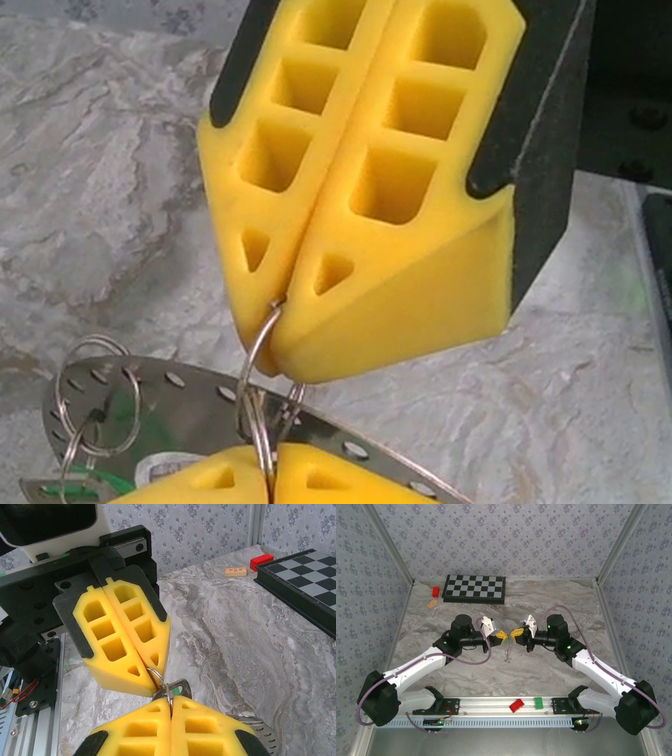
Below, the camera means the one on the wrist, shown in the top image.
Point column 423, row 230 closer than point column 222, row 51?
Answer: yes
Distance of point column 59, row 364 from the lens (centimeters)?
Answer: 36.2
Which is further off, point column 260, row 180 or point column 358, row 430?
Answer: point column 358, row 430
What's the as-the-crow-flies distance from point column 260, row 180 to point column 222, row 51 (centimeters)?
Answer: 55.6
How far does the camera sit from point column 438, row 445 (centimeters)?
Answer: 35.6
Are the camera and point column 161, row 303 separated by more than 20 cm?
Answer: yes
